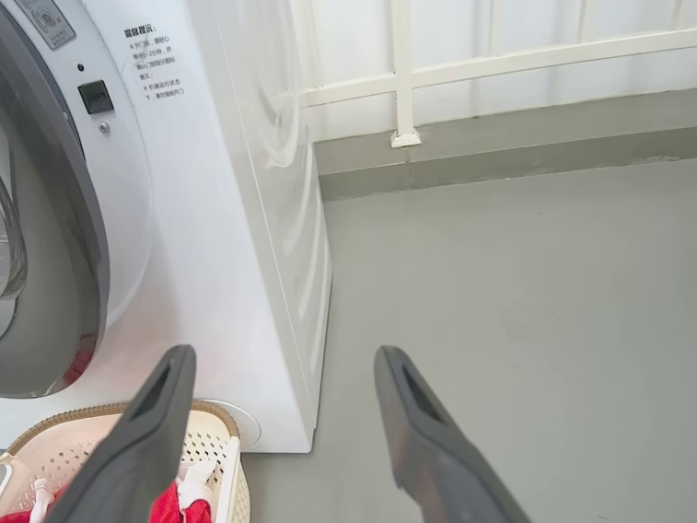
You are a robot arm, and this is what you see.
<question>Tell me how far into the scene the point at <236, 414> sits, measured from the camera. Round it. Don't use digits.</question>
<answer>twenty inches</answer>
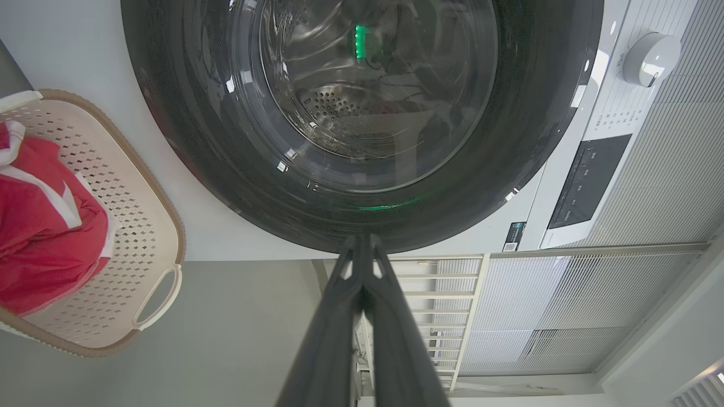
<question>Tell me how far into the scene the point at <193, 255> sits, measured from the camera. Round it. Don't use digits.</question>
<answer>twenty-one inches</answer>
